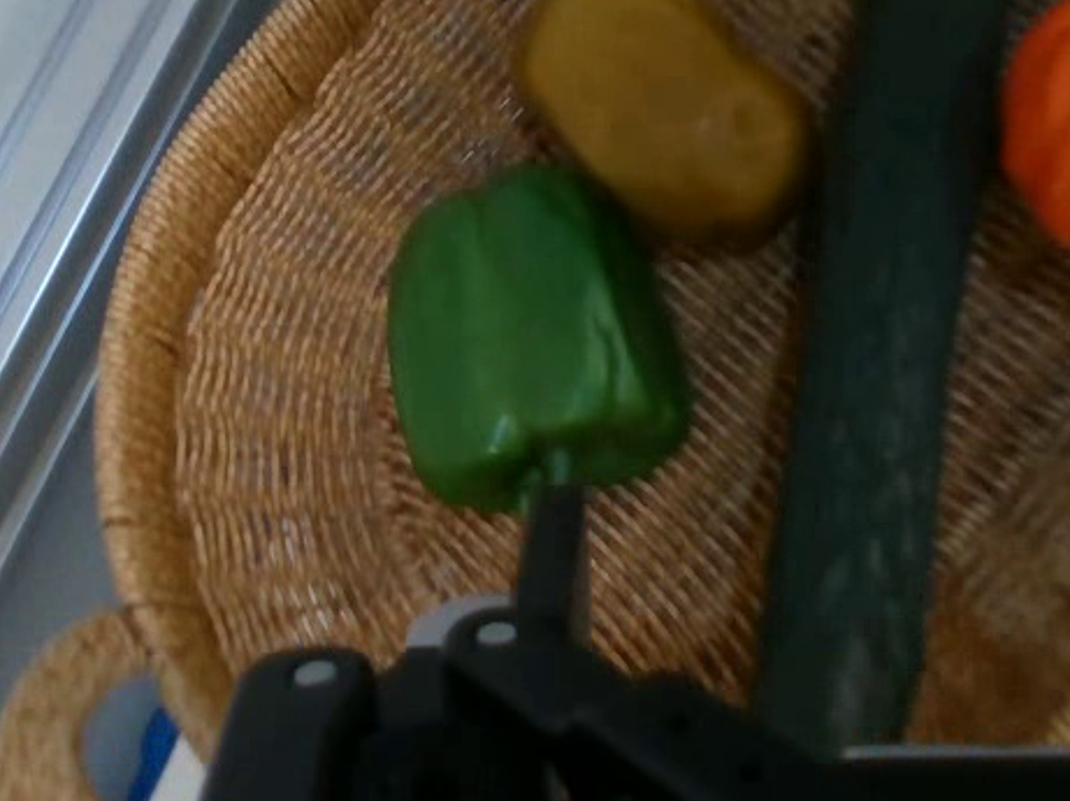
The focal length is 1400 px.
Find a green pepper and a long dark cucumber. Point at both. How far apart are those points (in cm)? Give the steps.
Green pepper: pixel (532, 337), depth ≈ 33.5 cm
Long dark cucumber: pixel (899, 261), depth ≈ 33.0 cm
Gap in the image plane ≈ 8.9 cm
Depth gap = 33.5 − 33.0 = 0.5 cm
Distance = √(gap in the image plane² + depth gap²) = √(8.9² + 0.5²) = 8.9 cm
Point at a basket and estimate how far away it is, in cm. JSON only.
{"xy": [235, 328], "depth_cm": 39.2}
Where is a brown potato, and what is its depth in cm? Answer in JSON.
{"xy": [664, 133], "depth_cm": 36.0}
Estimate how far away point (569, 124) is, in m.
0.369
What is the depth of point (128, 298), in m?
0.364
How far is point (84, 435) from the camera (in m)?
0.491
